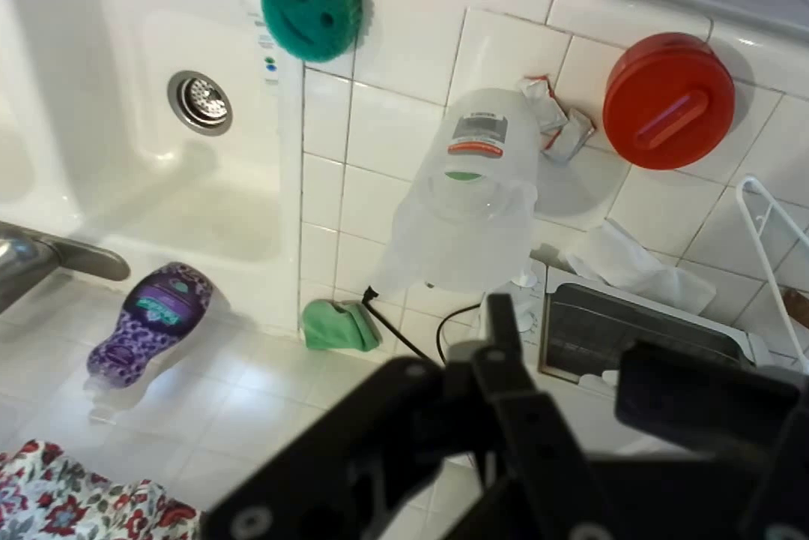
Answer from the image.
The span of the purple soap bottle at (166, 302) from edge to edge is 0.084 m.
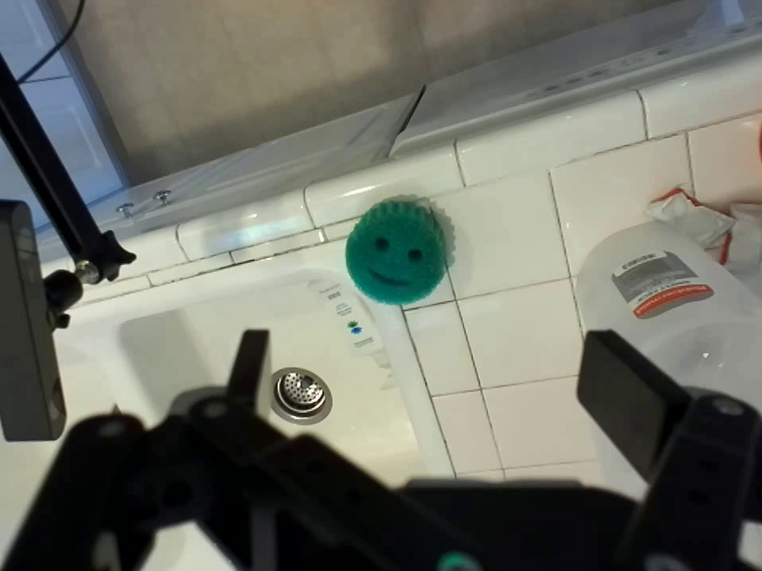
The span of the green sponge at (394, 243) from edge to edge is 0.094 m.
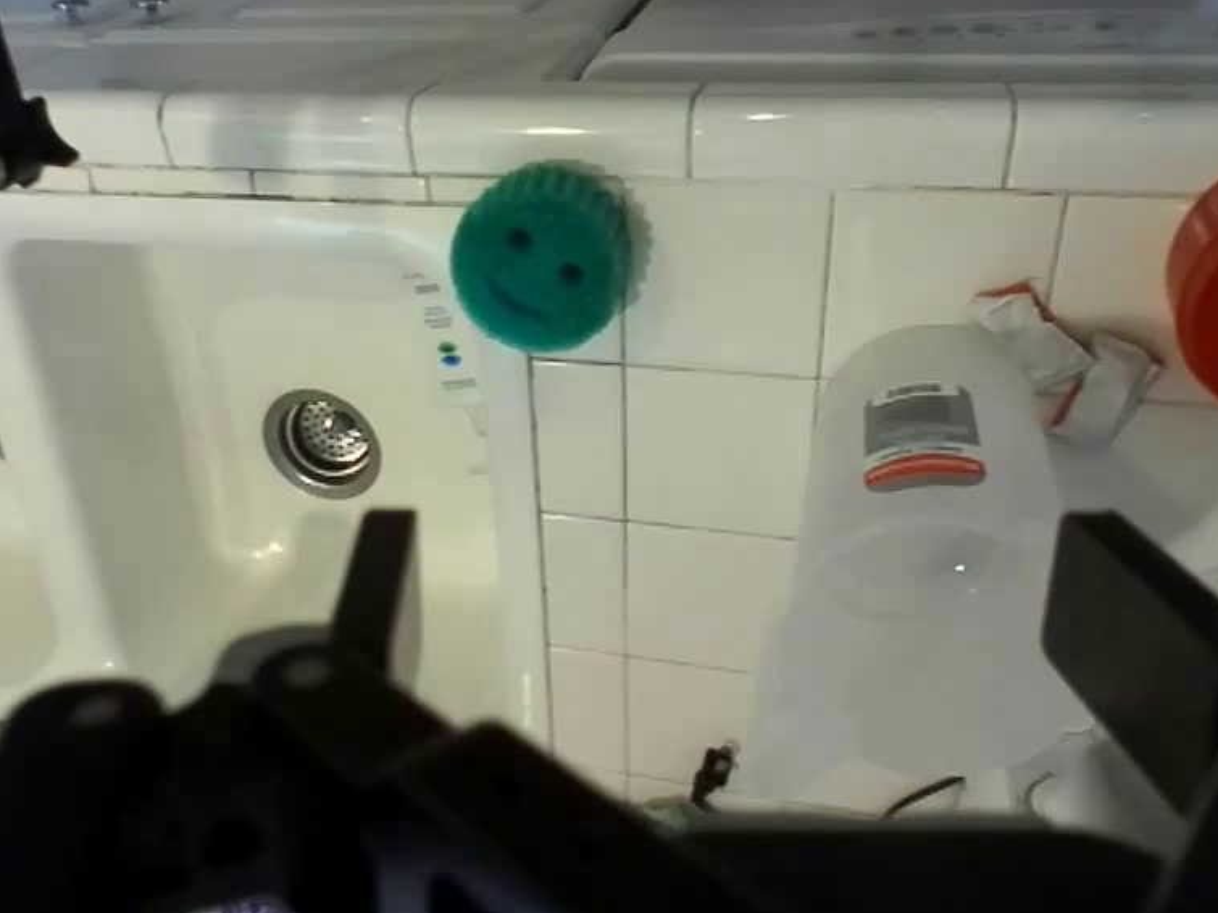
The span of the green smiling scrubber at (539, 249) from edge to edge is 0.096 m.
